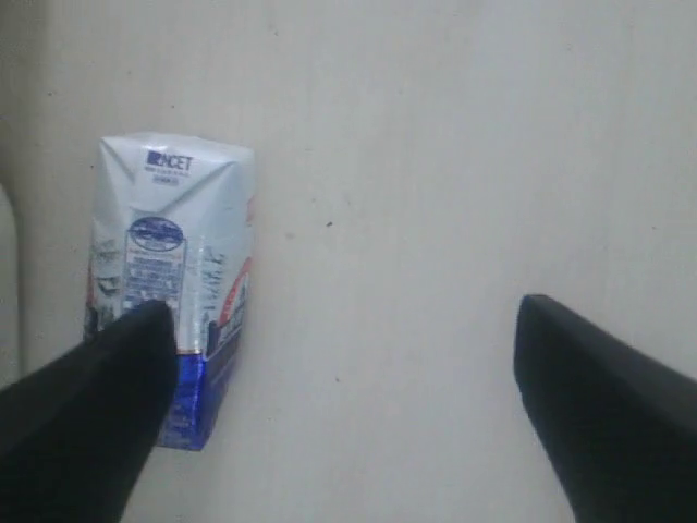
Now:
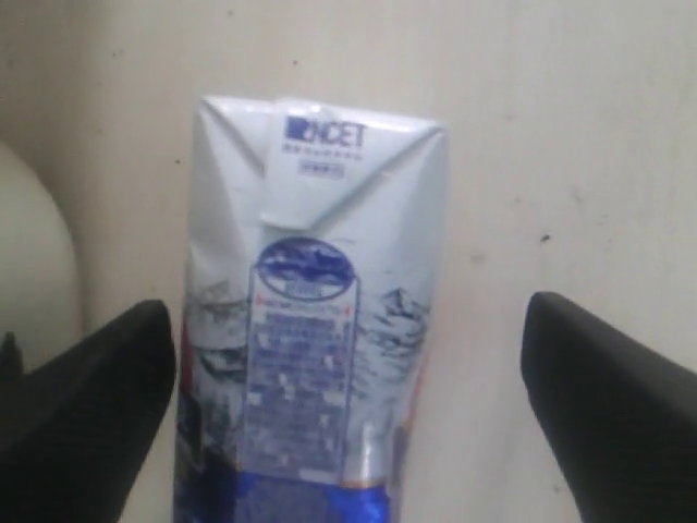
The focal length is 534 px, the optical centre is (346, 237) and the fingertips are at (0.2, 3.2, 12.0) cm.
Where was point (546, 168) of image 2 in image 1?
[329, 181]
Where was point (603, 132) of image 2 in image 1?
[364, 161]
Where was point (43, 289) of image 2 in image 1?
out of view
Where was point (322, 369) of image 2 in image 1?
[165, 288]
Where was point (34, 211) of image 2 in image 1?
out of view
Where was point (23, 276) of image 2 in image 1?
out of view
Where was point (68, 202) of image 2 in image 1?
[15, 190]
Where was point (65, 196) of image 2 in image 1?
[14, 187]
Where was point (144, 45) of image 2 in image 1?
[70, 88]
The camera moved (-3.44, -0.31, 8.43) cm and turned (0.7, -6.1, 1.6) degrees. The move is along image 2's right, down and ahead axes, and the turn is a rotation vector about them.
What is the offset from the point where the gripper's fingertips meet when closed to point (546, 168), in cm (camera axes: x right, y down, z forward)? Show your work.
Same point in image 1: (329, 181)
Lens distortion: small
Without the rotation = (329, 181) rotated by (-0.7, 6.1, -1.6) degrees = (384, 187)
Shift in x = 384 - 546 = -162 px
Pixels from centre = 384 - 346 = 38 px
Depth = (focal length · move right - pixels from centre · move ahead) / shift = (534 · (-3.44) - 38 · 8.43) / (-162) = (-1836.96 - 320.34) / (-162) = -2157.3 / (-162) = 13.3 cm
Right of the camera = (x - centre x) · depth / focal length = (546 - 346) · 13.3 / 534 = 5.0 cm
Down from the camera = (y - centre y) · depth / focal length = (168 - 237) · 13.3 / 534 = -1.7 cm
From the fingertips = (right, down, depth) - fingertips = (5.0, -1.7, 13.3) - (0.2, 3.2, 12.0) = (4.8, -4.9, 1.3) cm
If I closed now, would that point be between the fingertips? no
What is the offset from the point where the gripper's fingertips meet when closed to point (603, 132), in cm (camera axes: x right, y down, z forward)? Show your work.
Same point in image 1: (364, 161)
Lens distortion: small
Without the rotation = (364, 161) rotated by (-0.7, 6.1, -1.6) degrees = (419, 166)
Shift in x = 419 - 603 = -184 px
Pixels from centre = 419 - 346 = 73 px
Depth = (focal length · move right - pixels from centre · move ahead) / shift = (534 · (-3.44) - 73 · 8.43) / (-184) = (-1836.96 - 615.39) / (-184) = -2452.35 / (-184) = 13.3 cm
Right of the camera = (x - centre x) · depth / focal length = (603 - 346) · 13.3 / 534 = 6.4 cm
Down from the camera = (y - centre y) · depth / focal length = (132 - 237) · 13.3 / 534 = -2.6 cm
From the fingertips = (right, down, depth) - fingertips = (6.4, -2.6, 13.3) - (0.2, 3.2, 12.0) = (6.2, -5.8, 1.3) cm
If I closed now, would that point be between the fingertips? no
